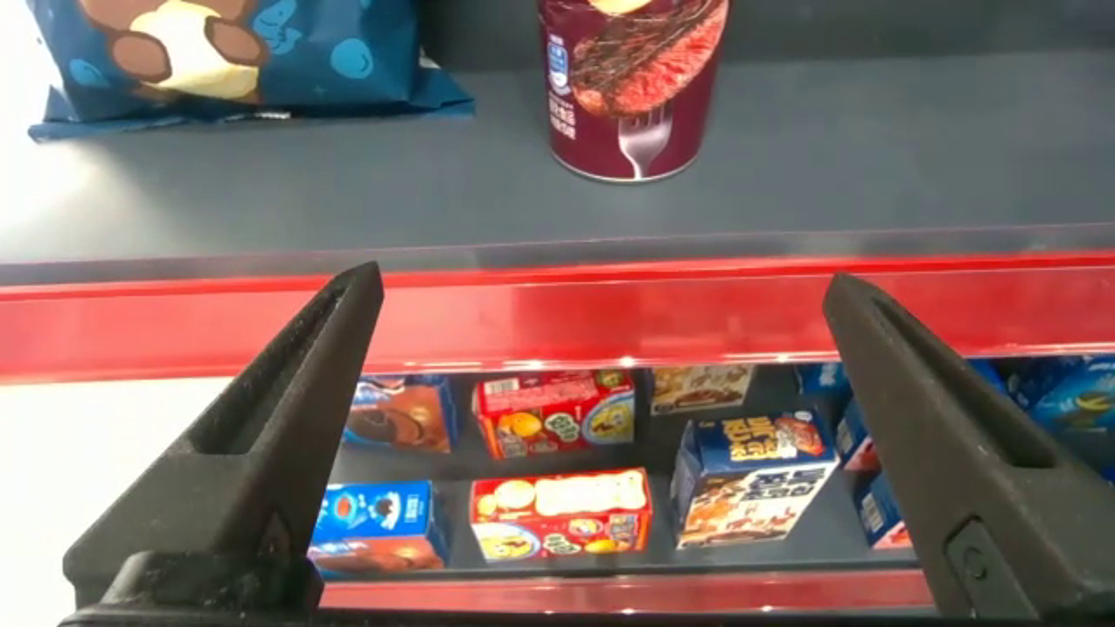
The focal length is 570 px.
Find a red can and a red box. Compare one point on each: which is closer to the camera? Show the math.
Red can: at (633, 49), depth ≈ 18.6 cm
Red box: at (563, 514), depth ≈ 44.9 cm
Depths: 18.6 < 44.9
Closer: red can
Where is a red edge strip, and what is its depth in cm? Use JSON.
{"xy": [722, 310], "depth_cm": 20.6}
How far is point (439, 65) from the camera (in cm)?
28.5
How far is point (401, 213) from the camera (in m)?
0.214
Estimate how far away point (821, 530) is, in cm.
49.4
